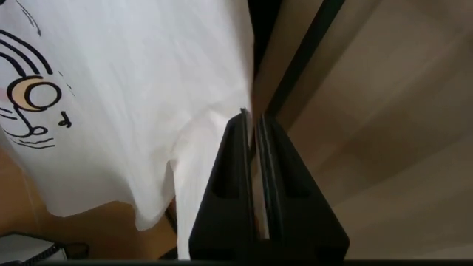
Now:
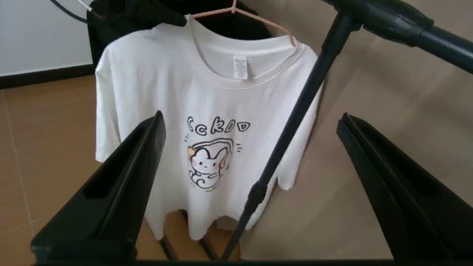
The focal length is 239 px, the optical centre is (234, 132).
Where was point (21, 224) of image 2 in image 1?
[11, 169]
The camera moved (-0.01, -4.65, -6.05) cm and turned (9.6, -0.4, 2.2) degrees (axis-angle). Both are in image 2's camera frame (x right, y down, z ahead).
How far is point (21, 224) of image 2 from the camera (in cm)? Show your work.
Same point in image 1: (11, 169)
Lens distortion: too large to triangulate
Depth ≈ 101.0 cm
